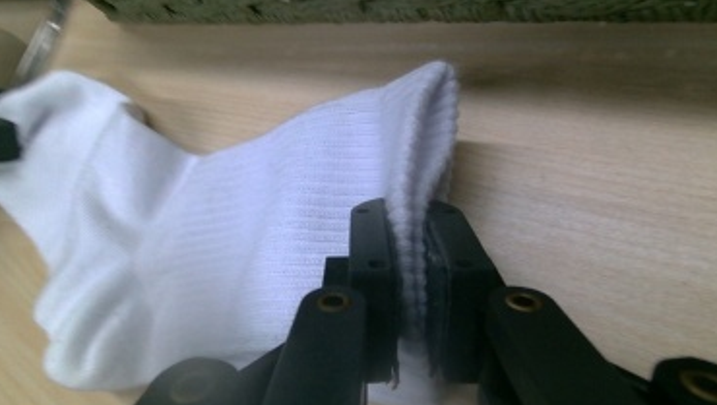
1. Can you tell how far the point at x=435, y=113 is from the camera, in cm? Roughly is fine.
The z-distance from the camera to the point at x=435, y=113 is 10 centimetres.
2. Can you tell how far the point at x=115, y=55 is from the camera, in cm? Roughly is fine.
The z-distance from the camera to the point at x=115, y=55 is 23 centimetres.
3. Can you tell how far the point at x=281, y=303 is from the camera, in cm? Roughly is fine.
The z-distance from the camera to the point at x=281, y=303 is 11 centimetres.
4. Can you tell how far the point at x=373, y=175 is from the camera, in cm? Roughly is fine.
The z-distance from the camera to the point at x=373, y=175 is 11 centimetres.
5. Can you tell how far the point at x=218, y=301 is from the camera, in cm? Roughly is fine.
The z-distance from the camera to the point at x=218, y=301 is 13 centimetres.
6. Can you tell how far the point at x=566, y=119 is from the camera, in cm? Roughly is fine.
The z-distance from the camera to the point at x=566, y=119 is 11 centimetres.
